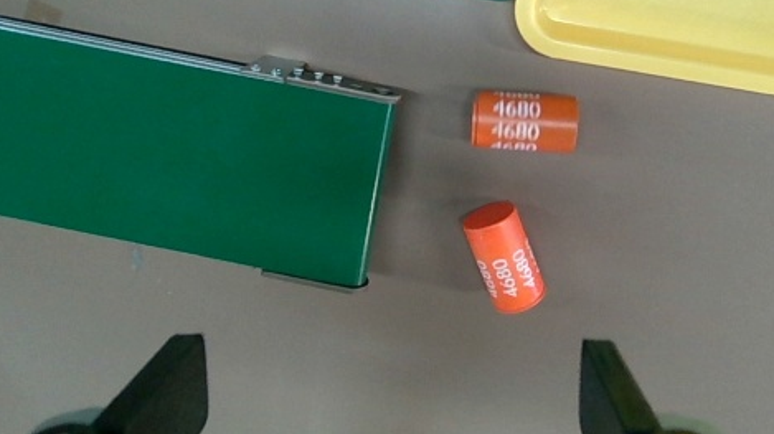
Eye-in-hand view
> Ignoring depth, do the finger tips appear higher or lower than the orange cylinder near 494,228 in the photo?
In the photo, the finger tips appear lower than the orange cylinder near 494,228.
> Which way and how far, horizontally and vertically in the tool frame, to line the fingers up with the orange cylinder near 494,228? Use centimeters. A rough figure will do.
It's 6 centimeters to the right and 6 centimeters down in the gripper's frame.
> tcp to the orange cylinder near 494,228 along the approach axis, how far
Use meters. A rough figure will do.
Around 0.33 meters to go.
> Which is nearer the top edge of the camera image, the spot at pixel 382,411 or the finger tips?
The finger tips are nearer the top of the camera image than the spot at pixel 382,411.
